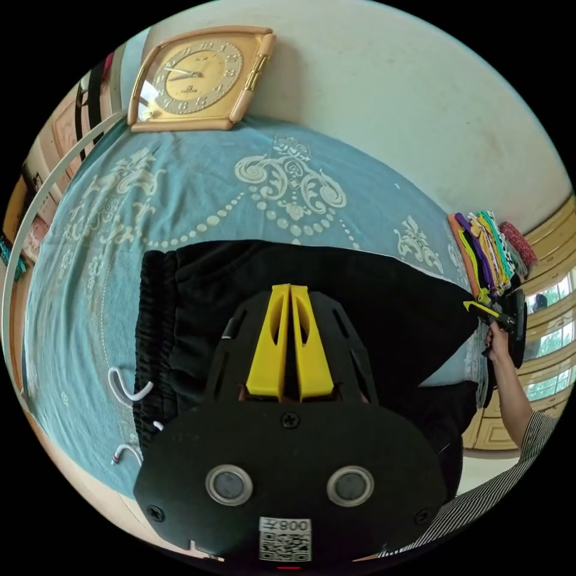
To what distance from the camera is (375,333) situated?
0.25 meters

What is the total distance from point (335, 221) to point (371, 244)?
88 mm

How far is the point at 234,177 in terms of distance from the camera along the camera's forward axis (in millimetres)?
263

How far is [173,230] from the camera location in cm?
20.6

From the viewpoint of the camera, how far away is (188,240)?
210mm

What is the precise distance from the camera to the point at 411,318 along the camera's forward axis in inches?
11.06

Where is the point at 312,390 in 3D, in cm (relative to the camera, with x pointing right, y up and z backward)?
(1.0, -4.0, -6.1)

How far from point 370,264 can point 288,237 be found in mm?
149

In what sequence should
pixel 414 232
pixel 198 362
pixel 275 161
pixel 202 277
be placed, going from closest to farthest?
pixel 198 362, pixel 202 277, pixel 275 161, pixel 414 232

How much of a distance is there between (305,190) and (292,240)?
0.13 meters

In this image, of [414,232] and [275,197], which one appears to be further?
[414,232]

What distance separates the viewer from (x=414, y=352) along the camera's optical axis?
0.26m

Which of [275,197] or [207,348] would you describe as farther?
[275,197]

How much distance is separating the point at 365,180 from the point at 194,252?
0.47 meters

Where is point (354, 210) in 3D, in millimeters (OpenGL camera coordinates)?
(144, 176, -329)

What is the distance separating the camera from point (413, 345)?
26.6 cm

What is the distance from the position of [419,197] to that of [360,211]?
0.46 meters

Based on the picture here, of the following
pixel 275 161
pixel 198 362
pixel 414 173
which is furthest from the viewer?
pixel 414 173

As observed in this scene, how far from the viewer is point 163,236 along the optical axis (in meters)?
0.20

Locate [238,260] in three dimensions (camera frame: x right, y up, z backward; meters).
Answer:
(-0.064, 0.040, -0.205)

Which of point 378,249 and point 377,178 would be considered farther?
point 377,178

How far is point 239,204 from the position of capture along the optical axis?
0.824ft

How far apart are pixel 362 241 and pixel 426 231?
0.35m
